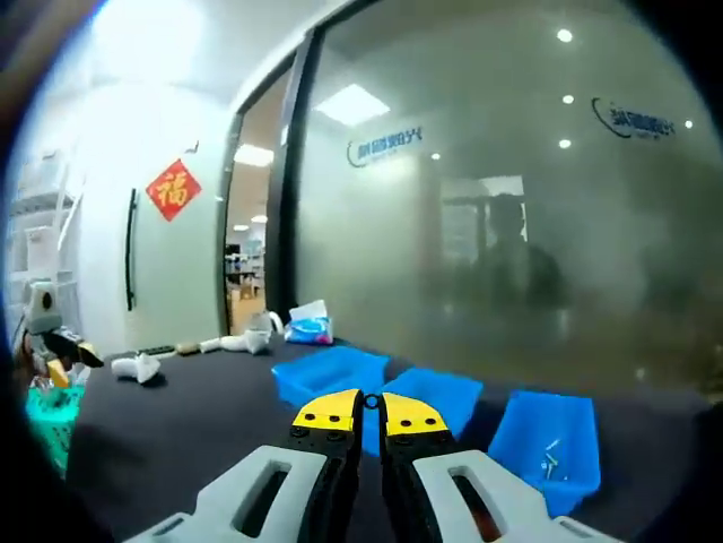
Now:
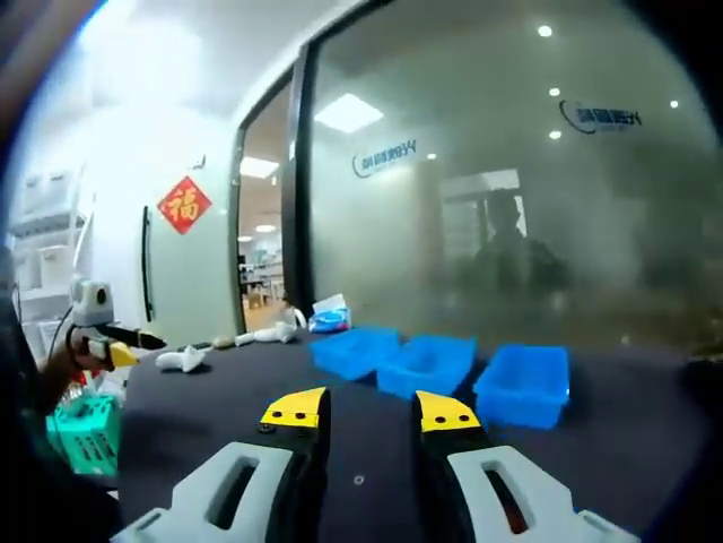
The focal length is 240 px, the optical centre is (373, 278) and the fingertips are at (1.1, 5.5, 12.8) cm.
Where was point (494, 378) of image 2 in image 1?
[506, 435]
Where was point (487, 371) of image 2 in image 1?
[500, 428]
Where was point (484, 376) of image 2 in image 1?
[497, 434]
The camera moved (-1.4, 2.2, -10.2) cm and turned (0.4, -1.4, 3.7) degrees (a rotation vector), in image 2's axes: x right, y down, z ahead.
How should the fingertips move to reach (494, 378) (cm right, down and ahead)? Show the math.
Match in image 1: (506, 435)
Lens distortion: too large to triangulate
Estimated depth ≈ 28.7 cm
Right of the camera ≈ 17.1 cm
Down from the camera ≈ 14.1 cm
From the fingertips = (right, down, depth) - fingertips = (17.1, 14.1, 28.7) - (1.1, 5.5, 12.8) = (16.0, 8.6, 15.9) cm
Between the fingers? no
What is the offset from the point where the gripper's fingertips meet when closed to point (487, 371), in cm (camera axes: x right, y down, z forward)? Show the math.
Match in image 1: (500, 428)
Lens distortion: too large to triangulate
Estimated depth ≈ 28.6 cm
Right of the camera ≈ 15.7 cm
Down from the camera ≈ 12.8 cm
From the fingertips = (right, down, depth) - fingertips = (15.7, 12.8, 28.6) - (1.1, 5.5, 12.8) = (14.6, 7.3, 15.8) cm
Between the fingers? no
